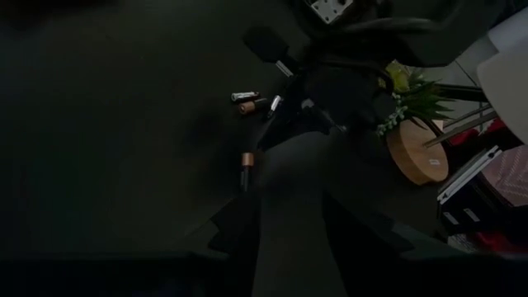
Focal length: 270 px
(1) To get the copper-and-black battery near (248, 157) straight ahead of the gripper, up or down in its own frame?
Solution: down
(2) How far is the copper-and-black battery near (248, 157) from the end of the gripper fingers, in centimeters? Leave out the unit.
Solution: 21.5
